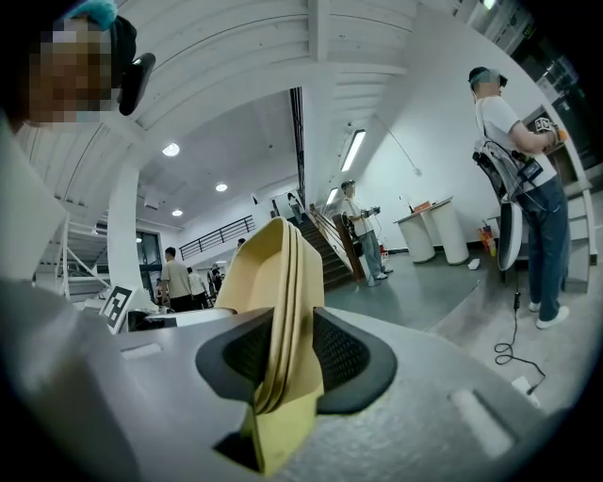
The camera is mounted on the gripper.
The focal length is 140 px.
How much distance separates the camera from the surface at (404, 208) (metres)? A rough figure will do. About 2.21m.
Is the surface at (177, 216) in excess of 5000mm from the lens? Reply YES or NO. YES.
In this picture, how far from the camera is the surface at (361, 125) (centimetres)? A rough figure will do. About 206cm.
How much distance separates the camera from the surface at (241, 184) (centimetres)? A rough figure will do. About 680cm.
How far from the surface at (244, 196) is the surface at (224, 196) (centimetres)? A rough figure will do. About 109cm.
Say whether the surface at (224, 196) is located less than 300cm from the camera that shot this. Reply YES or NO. NO.
